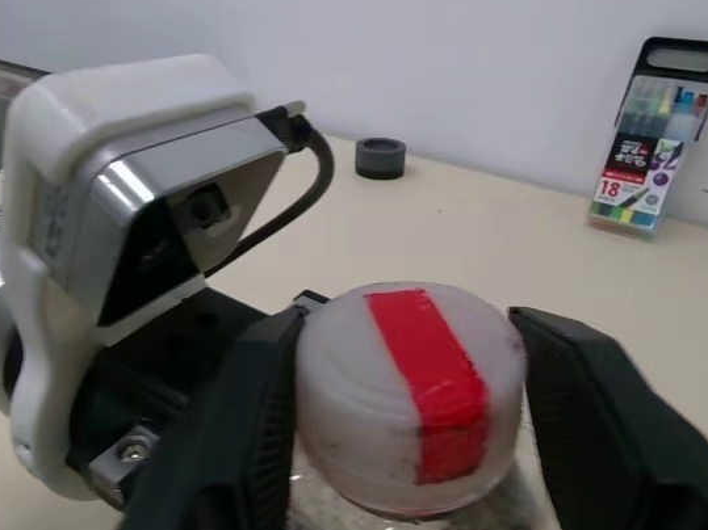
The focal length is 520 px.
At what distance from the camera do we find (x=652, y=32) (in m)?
0.55

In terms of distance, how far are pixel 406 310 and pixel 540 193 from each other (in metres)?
0.60

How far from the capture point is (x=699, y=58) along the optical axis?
1.711 feet

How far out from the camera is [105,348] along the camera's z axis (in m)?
0.13

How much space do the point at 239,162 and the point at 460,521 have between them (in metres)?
0.08

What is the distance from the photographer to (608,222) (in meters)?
0.56

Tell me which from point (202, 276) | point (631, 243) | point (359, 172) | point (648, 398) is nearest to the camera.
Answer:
point (648, 398)

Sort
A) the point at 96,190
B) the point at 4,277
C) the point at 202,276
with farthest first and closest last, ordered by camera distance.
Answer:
the point at 202,276 → the point at 4,277 → the point at 96,190

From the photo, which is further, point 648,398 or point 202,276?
point 202,276

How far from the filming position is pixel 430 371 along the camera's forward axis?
3.25 inches

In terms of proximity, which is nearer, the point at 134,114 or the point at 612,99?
the point at 134,114

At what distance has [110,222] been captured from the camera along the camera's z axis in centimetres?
8.9

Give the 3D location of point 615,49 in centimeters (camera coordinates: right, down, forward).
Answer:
(29.0, -24.0, 57.1)

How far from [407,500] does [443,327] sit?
0.03 metres

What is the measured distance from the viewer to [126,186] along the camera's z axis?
8.8 centimetres

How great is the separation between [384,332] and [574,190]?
2.068 ft

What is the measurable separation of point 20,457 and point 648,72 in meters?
0.62

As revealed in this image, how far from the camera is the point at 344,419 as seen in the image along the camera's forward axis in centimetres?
8.0

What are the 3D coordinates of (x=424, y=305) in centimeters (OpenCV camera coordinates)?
(1.3, 0.8, 9.7)

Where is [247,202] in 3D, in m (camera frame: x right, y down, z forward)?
(-0.024, -0.014, 0.119)

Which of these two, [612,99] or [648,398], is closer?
[648,398]

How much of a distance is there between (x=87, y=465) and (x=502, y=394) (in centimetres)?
10.4

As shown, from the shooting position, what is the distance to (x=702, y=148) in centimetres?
55.8
